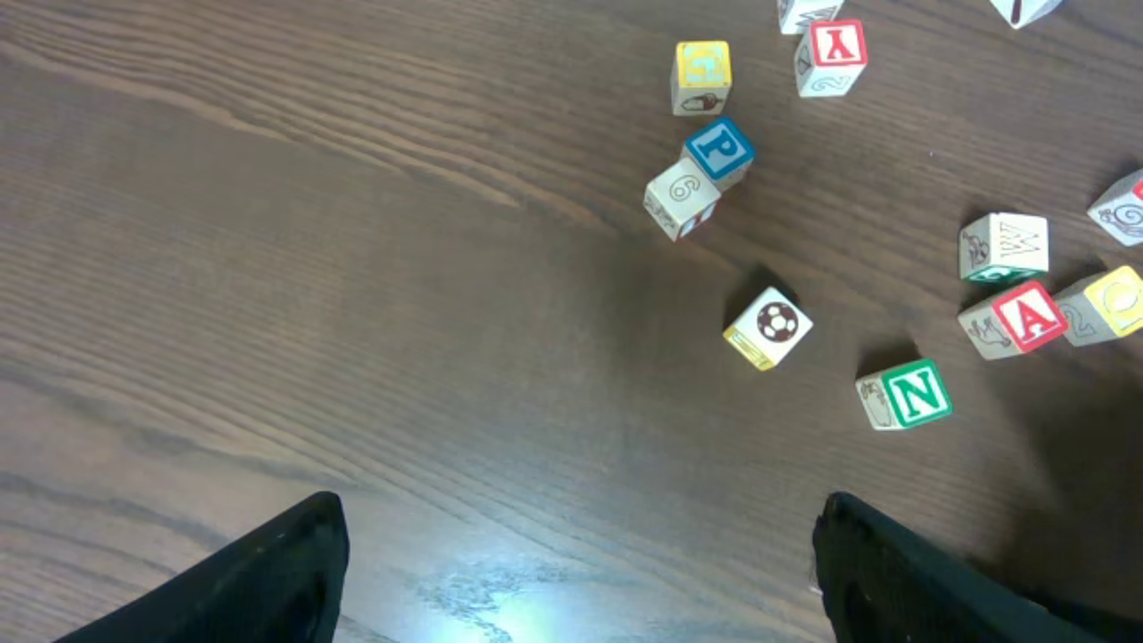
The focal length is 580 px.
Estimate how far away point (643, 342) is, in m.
0.33
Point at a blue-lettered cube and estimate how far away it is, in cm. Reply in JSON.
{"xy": [720, 150], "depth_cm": 32.3}
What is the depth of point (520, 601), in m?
0.31
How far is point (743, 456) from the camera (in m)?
0.32
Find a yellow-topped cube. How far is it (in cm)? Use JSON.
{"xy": [700, 74], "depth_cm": 33.4}
